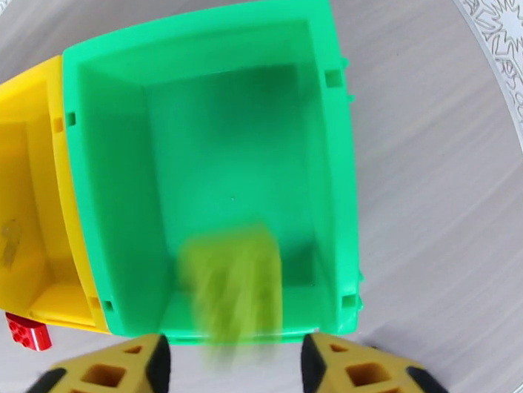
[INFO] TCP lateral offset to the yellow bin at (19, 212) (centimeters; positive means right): -17.7
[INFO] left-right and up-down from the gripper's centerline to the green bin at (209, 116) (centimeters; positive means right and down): (-2.2, -4.0)
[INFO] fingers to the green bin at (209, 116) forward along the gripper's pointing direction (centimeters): 13.3
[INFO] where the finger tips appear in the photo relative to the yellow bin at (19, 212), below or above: below
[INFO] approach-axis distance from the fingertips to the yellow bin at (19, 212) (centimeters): 11.3
